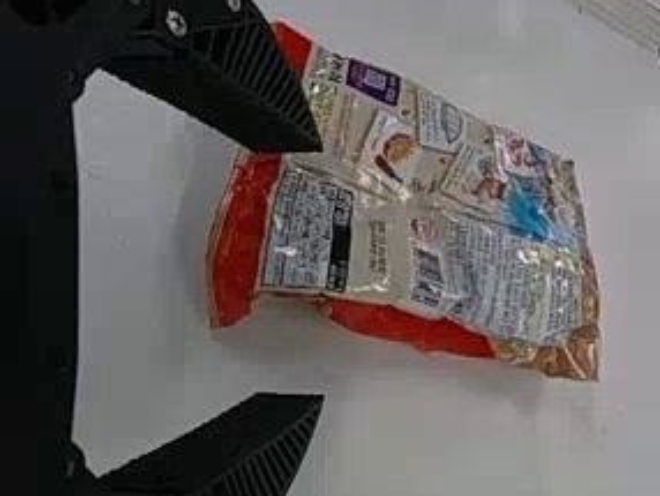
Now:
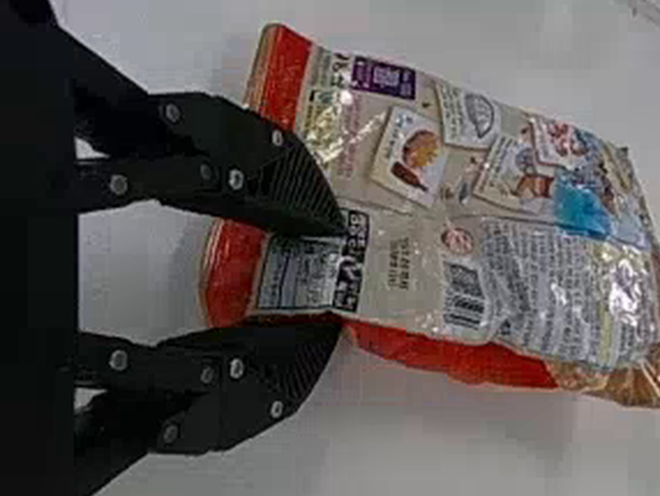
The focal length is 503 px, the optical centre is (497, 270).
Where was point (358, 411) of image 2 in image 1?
[363, 361]
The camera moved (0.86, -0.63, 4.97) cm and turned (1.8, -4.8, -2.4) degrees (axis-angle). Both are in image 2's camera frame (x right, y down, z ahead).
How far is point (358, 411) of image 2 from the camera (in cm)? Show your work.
Same point in image 1: (363, 361)
Lens distortion: small
Corrected for the turn = (363, 361) rotated by (-1.8, 4.8, 2.4) degrees = (403, 371)
Parallax in x = 403 − 358 = 45 px
Pixels from centre = 403 − 497 = -94 px
Depth = (focal length × move right − pixels from centre × move ahead) / parallax = (503 × 0.86 − (-94) × 4.97) / 45 = (432.58 − (-467.18)) / 45 = 899.76 / 45 = 20.0 cm
